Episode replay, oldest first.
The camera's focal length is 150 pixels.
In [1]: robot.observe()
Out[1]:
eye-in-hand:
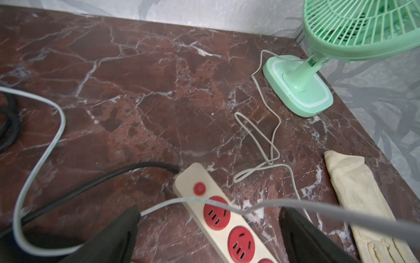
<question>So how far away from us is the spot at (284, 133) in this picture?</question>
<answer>33.4 centimeters.</answer>
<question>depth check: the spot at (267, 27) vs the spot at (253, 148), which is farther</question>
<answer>The spot at (267, 27).</answer>
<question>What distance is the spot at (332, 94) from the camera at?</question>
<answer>47.9 centimeters.</answer>
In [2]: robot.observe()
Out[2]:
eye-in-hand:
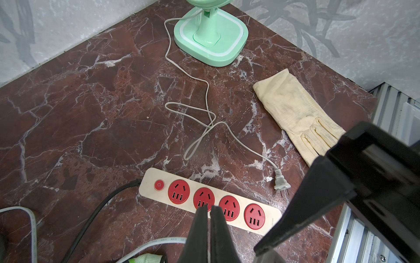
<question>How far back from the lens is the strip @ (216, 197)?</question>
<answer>25.6 centimeters.</answer>
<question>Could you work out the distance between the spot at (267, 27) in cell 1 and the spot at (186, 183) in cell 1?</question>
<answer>61.1 centimeters.</answer>
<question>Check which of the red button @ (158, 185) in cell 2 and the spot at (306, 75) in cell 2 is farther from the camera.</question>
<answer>The spot at (306, 75) in cell 2.</answer>
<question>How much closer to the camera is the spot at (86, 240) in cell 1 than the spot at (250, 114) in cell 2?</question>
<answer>19.5 centimeters.</answer>
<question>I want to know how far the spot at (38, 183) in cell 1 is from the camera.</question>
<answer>17.5 centimeters.</answer>
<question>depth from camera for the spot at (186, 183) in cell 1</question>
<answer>19.5 centimeters.</answer>
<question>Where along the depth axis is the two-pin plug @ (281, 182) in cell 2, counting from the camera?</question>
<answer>28.7 centimeters.</answer>
